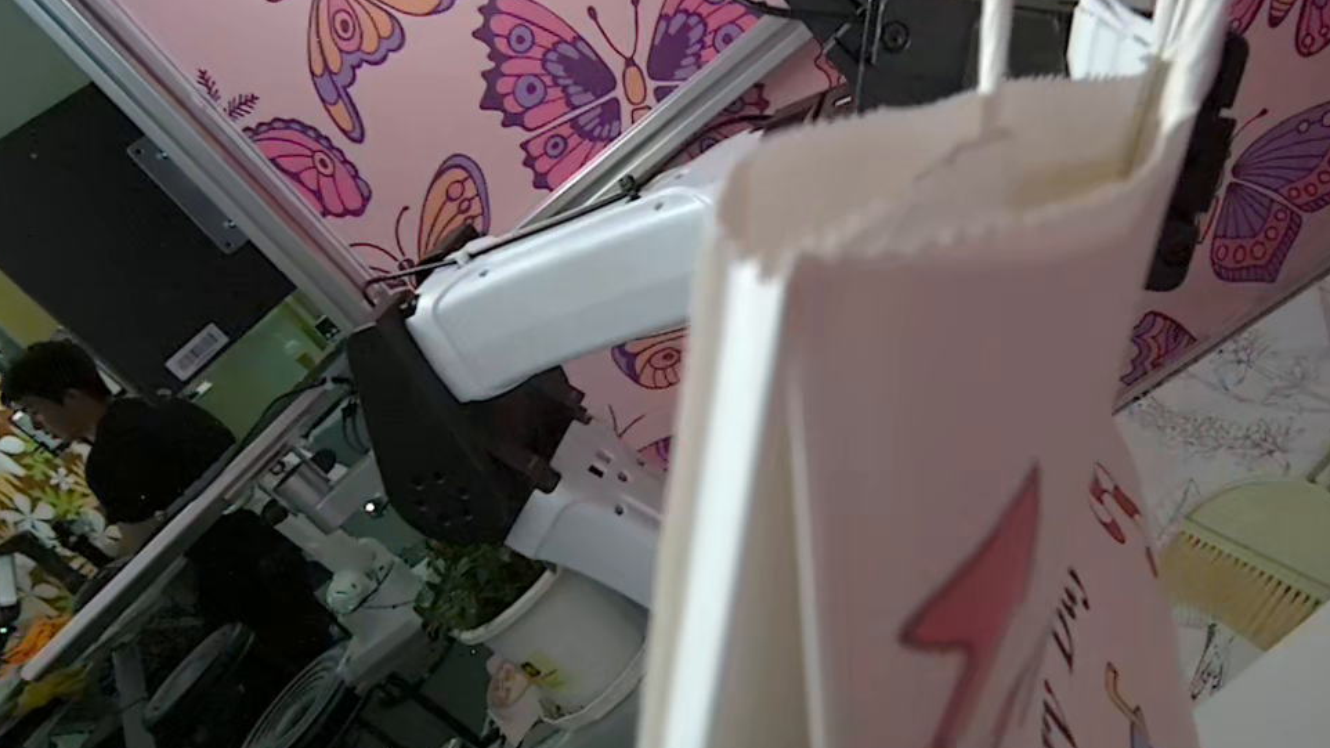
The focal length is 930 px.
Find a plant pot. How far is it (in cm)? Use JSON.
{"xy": [570, 633], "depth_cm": 88.3}
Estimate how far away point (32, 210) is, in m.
0.764
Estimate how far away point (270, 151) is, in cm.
73.1
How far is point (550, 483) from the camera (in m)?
0.480
